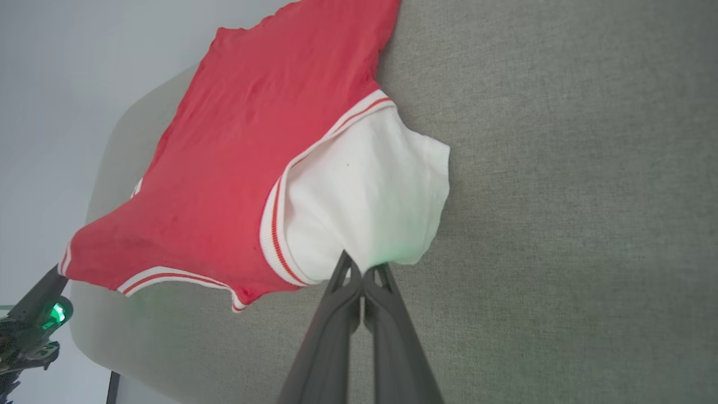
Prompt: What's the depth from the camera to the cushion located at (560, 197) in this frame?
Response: about 16 centimeters

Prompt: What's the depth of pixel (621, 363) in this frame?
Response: about 13 centimeters

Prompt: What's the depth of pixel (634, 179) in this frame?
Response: about 15 centimeters

